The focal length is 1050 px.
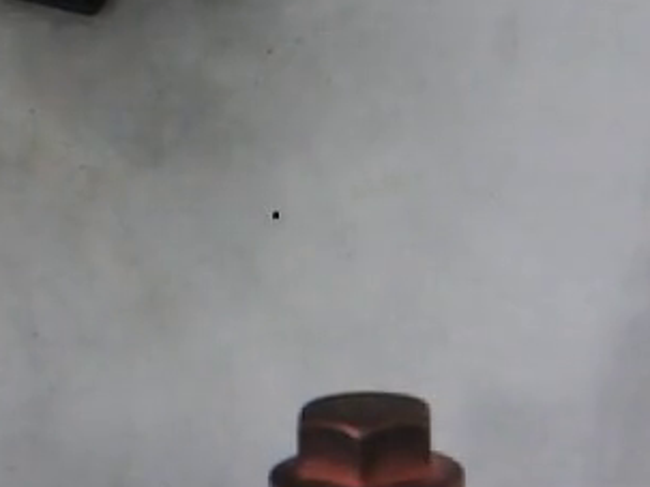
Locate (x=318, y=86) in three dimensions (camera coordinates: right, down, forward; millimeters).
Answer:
(-2, -42, 286)

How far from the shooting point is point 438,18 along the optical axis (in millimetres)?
287

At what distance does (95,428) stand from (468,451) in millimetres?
96

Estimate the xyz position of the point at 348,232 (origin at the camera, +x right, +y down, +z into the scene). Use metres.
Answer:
(0.006, -0.003, 0.276)

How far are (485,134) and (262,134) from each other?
6.0cm

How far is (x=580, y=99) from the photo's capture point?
0.907 feet

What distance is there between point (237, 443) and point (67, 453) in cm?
4.4

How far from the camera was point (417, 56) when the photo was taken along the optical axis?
0.285m

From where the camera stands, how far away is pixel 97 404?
27.3cm

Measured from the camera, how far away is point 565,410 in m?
0.258

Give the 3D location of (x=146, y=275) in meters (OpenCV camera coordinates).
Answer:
(-0.047, 0.009, 0.280)

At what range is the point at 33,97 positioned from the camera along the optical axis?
29.6 cm

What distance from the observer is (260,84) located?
28.9 cm

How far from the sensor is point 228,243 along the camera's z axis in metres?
0.279

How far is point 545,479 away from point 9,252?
0.502ft

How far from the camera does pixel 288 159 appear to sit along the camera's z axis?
11.12 inches

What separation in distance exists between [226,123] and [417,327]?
0.250ft

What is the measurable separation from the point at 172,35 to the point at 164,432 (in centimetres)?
10.9
